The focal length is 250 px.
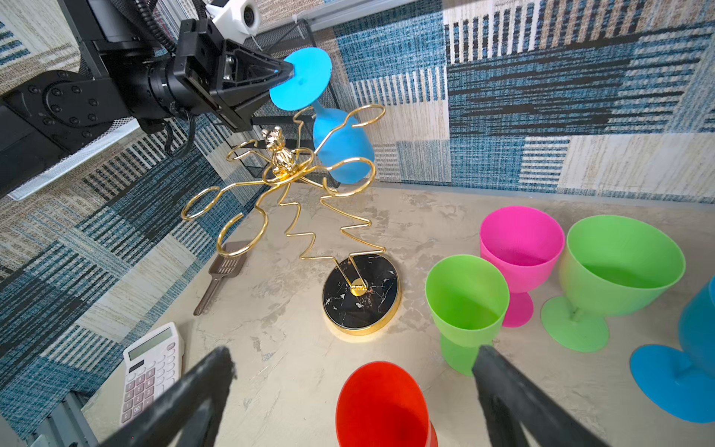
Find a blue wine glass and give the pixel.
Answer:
(343, 142)

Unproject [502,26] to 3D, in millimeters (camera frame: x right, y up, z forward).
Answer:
(234, 285, 394)

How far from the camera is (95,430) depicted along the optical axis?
48.7 centimetres

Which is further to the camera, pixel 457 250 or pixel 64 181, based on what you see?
pixel 64 181

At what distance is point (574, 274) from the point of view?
0.261 metres

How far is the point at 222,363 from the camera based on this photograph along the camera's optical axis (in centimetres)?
8.9

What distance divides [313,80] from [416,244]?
0.369m

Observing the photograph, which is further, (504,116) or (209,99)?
(504,116)

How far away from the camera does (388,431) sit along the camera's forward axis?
278mm

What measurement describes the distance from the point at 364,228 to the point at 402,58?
0.345 metres

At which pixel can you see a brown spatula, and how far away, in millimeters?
[224,270], 657 millimeters

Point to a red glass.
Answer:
(380, 403)

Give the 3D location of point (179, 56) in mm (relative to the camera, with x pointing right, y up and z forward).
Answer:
(-169, 149, 245)

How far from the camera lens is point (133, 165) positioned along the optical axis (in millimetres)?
616

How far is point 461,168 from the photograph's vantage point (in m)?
0.596

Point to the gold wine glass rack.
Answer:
(359, 290)

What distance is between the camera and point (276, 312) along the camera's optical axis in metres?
0.530

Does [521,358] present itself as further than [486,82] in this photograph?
No

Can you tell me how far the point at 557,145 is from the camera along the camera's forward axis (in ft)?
1.552

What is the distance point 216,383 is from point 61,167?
2.123 feet

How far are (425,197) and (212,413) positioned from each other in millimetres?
583
